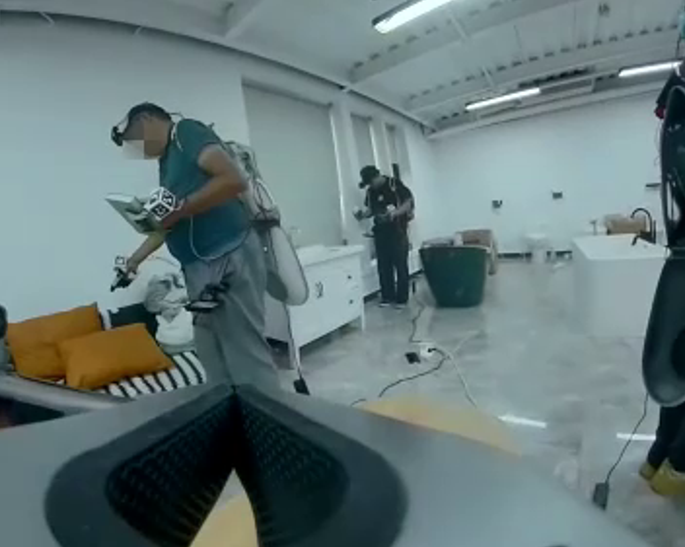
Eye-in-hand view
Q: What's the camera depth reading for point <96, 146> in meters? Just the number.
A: 1.33
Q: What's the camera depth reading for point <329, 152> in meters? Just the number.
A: 3.55
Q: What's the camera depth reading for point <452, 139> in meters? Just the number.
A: 5.31
